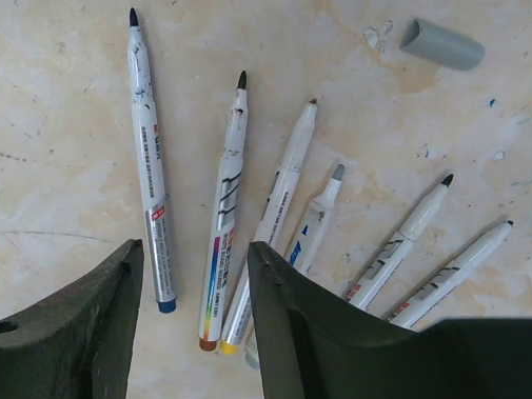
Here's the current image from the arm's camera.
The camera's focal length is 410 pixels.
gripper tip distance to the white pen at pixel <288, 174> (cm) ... 5.5
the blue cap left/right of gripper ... left
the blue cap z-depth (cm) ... 19.6
